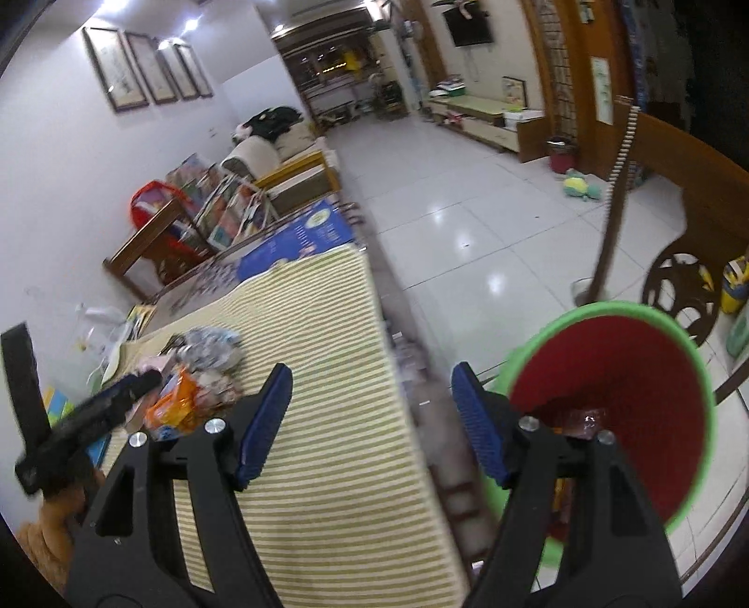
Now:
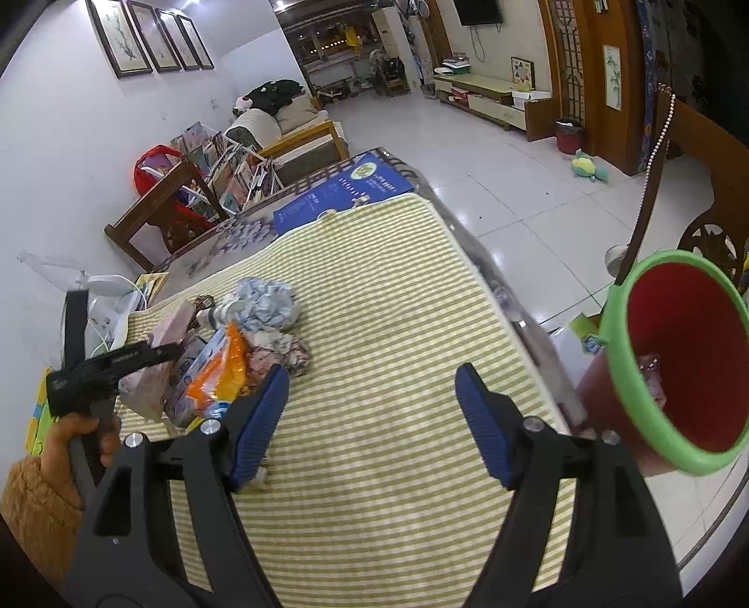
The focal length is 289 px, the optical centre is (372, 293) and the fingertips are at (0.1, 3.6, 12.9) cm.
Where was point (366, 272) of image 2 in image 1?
[298, 323]
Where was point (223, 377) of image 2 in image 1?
[172, 408]
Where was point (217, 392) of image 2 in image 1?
[167, 419]
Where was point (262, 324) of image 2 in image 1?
[206, 367]
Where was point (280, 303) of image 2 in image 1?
[220, 350]
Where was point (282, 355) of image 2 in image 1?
[216, 394]
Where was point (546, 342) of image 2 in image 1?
[444, 399]
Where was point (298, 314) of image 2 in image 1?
[239, 359]
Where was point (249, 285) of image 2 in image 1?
[197, 335]
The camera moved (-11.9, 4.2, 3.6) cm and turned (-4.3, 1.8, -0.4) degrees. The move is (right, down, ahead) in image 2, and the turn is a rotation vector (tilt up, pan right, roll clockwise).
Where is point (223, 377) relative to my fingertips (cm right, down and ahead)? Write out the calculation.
In image 1: (172, 408)
Lens distortion: too large to triangulate
Estimated depth: about 25.1 cm
Right of the camera: about -14.8 cm
Down from the camera: about 8.4 cm
Offset = (right, down, depth) - fingertips = (-14.8, 8.4, 25.1) - (0.1, 3.6, 12.9) = (-14.9, 4.8, 12.2) cm
Is that point where the fingertips would close? no
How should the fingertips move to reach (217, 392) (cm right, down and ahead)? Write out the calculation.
In image 1: (167, 419)
Lens distortion: too large to triangulate
Estimated depth: about 23.5 cm
Right of the camera: about -14.7 cm
Down from the camera: about 9.4 cm
Offset = (right, down, depth) - fingertips = (-14.7, 9.4, 23.5) - (0.1, 3.6, 12.9) = (-14.8, 5.8, 10.6) cm
Is that point where the fingertips would close? no
